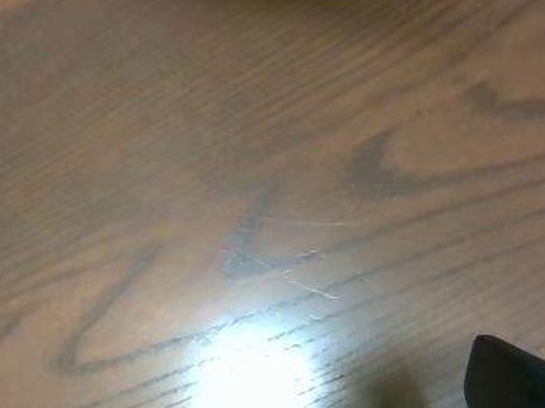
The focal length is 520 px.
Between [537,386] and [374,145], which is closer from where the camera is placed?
[537,386]

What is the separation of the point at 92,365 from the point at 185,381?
0.212 ft

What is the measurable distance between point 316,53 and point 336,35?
1.5 cm

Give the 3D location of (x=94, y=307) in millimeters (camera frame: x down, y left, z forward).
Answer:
(70, 120, 332)

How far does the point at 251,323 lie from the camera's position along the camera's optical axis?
1.075ft

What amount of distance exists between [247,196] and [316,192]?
0.042m

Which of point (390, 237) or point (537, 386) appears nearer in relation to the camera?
point (537, 386)

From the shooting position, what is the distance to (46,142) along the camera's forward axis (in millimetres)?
327

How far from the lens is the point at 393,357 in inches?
12.80

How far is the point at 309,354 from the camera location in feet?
1.074

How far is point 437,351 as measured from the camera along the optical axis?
32.4 cm

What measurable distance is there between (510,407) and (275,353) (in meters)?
0.250

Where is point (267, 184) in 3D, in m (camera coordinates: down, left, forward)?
(-0.012, 0.004, 0.322)

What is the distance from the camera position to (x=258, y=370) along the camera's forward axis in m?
0.330

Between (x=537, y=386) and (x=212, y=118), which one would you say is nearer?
(x=537, y=386)

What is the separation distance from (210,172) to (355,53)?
0.111 metres

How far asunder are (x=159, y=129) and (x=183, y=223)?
2.43 inches

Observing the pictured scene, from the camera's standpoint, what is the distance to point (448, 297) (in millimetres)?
321

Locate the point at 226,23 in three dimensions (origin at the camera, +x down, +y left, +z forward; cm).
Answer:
(-11.1, 2.9, 31.7)

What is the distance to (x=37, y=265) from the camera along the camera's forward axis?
0.332m

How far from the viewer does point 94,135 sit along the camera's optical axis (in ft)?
1.066
